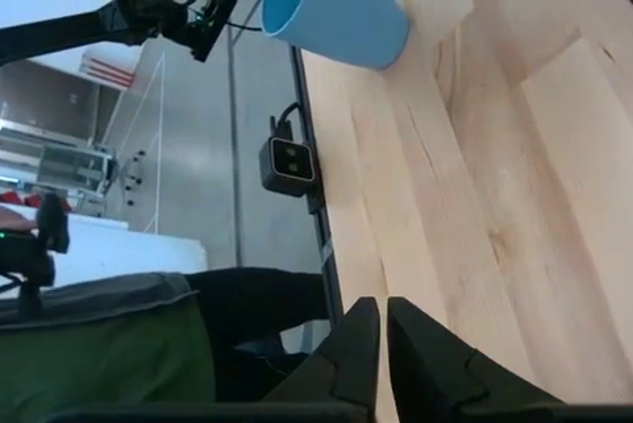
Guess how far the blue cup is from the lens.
Approximately 0.319 m.
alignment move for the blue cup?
Move 0.007 m left and 0.090 m up.
